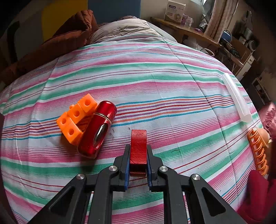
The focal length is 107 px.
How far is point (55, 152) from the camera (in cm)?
10.6
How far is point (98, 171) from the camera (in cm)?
10.5
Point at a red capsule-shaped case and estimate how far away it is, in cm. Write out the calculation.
Pixel: (96, 130)
Endpoints: (87, 124), (107, 133)
Size in the image = sqrt((107 - 87)^2 + (133 - 124)^2) = 22 px
True size ≈ 2.4 cm
Depth = focal length * true size / size in the image = 107 * 2.4 / 22 = 11.7 cm
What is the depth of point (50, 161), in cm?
9.9
